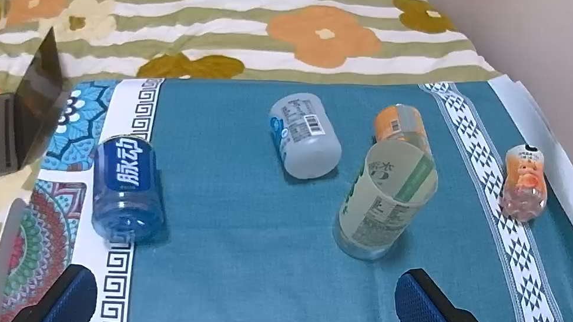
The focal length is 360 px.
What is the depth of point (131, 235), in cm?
31.8
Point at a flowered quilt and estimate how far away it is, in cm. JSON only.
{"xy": [250, 30], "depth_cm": 86.8}
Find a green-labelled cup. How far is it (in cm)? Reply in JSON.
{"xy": [385, 200], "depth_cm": 25.9}
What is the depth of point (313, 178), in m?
0.386
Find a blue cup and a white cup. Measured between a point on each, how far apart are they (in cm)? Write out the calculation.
Blue cup: at (127, 189), depth ~ 29.9 cm
White cup: at (302, 141), depth ~ 34.3 cm
Offset across the image ~ 16.1 cm
Depth offset = 34.3 - 29.9 = 4.4 cm
Total distance = sqrt(offset across the image**2 + depth offset**2) = sqrt(16.1**2 + 4.4**2) = 16.7 cm
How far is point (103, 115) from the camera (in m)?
0.429
